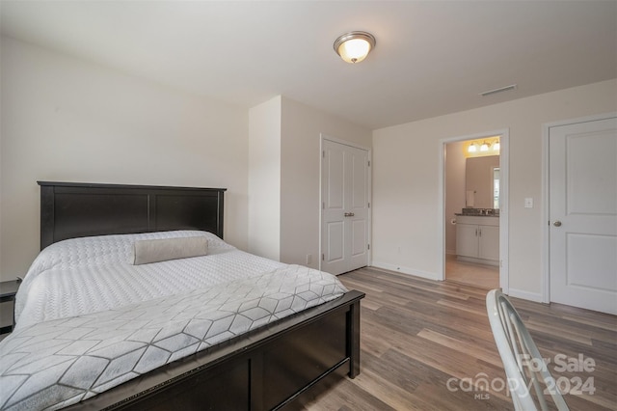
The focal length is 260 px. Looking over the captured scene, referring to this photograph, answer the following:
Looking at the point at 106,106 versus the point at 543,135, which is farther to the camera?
the point at 543,135

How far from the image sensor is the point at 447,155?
530 cm

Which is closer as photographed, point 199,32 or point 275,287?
point 275,287

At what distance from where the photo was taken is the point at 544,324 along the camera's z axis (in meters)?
2.38

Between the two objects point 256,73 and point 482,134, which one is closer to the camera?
point 256,73

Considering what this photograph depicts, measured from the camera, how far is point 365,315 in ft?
8.35

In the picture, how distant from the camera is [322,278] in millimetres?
1667

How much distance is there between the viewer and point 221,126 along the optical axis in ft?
10.7

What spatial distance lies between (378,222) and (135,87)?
12.3ft

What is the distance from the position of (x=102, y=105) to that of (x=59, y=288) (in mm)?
1827

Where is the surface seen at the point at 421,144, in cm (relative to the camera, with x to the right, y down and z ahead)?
(171, -92, 388)

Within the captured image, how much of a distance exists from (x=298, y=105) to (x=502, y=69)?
6.93 feet

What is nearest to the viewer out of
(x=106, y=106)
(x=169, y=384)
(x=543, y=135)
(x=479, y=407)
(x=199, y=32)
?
(x=169, y=384)

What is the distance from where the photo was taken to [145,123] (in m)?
2.66

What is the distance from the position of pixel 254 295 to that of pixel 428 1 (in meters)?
2.05

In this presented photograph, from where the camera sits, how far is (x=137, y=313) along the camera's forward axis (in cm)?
114

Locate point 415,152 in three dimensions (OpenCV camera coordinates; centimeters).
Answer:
(165, -81, 395)

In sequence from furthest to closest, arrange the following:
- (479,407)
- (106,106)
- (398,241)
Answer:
(398,241), (106,106), (479,407)

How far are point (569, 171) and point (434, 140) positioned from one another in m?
1.50

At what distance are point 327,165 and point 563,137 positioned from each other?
2.66m

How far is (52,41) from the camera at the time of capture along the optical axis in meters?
2.06

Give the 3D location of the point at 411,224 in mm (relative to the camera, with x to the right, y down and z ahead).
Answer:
(1591, 291, 3994)

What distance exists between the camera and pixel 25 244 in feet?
6.84
